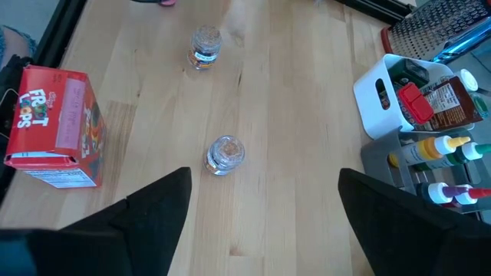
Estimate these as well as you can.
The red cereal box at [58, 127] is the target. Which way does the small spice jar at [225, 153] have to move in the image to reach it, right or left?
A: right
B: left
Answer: B
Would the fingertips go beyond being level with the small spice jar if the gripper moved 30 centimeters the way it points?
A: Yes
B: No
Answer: A
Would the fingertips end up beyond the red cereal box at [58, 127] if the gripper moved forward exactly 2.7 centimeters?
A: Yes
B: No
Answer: B
